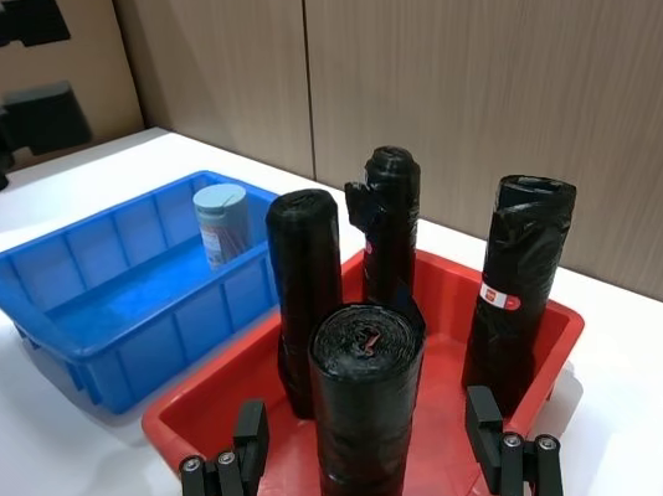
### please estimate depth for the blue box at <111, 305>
I'd say 46.1 cm.

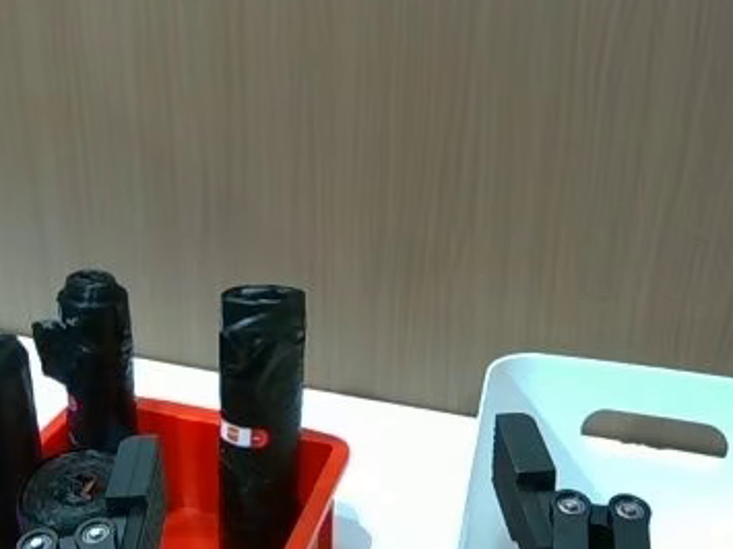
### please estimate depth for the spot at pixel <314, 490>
I'd say 43.7 cm.

